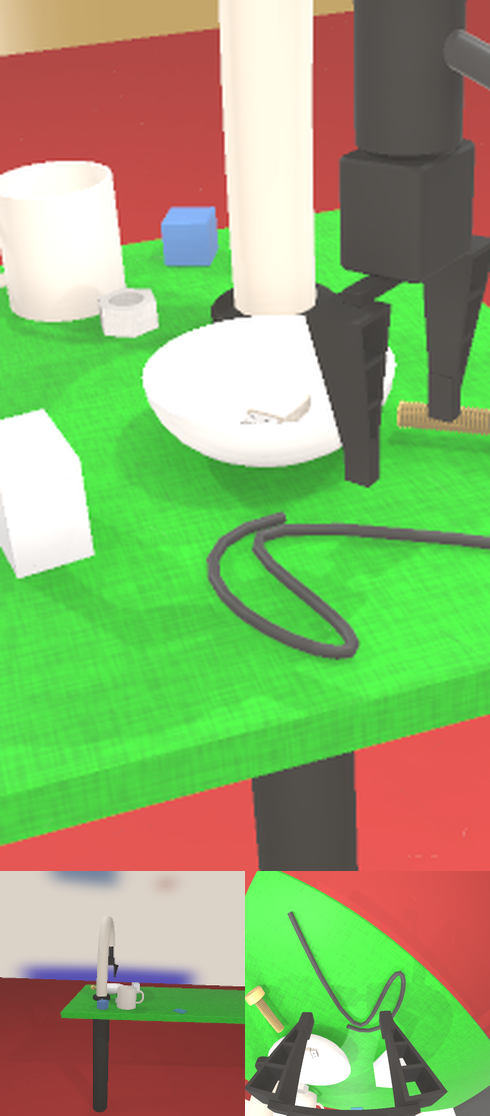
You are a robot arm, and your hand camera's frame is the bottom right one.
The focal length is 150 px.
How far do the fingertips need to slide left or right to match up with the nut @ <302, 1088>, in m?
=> 0.138 m to the left
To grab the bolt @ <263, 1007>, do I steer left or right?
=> Left
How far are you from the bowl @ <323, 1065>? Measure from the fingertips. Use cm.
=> Approx. 19.7 cm
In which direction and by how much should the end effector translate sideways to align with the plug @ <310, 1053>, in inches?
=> 2.9 in to the left
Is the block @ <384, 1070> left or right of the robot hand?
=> Right
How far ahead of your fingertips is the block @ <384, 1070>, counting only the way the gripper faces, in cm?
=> Approx. 3.3 cm
